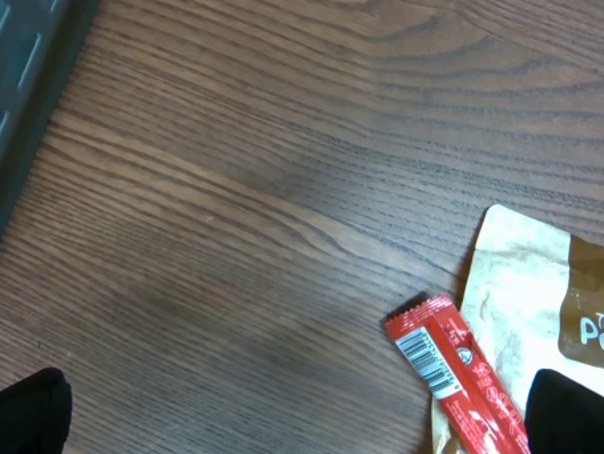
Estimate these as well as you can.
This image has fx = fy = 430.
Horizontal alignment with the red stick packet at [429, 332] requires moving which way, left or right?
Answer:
right
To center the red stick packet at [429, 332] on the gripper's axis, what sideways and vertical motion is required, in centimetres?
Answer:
right: 6.5 cm, down: 5.7 cm
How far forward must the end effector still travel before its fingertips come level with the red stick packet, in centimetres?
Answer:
9.5 cm
